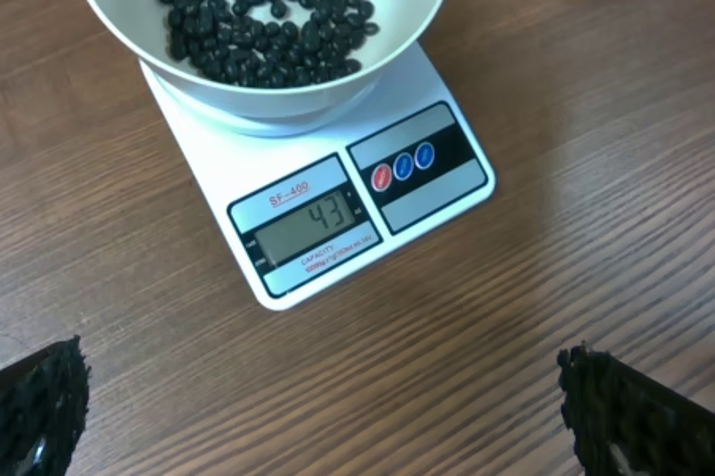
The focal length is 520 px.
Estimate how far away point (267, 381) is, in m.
0.27
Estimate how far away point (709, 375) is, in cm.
29.9
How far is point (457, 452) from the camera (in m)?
0.27
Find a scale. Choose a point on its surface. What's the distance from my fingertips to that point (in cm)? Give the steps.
Where the fingertips would meet: pixel (333, 374), depth ≈ 9.5 cm
Scale: pixel (330, 184), depth ≈ 28.0 cm
Forward = object depth − fingertip depth = 28.0 − 9.5 = 18.5 cm
Right of the fingertips ≈ -0.3 cm
Down from the fingertips ≈ -3.7 cm
Straight-line distance = √(forward² + right² + down²) = √(18.5² + (-0.3)² + (-3.7)²) = 18.9 cm
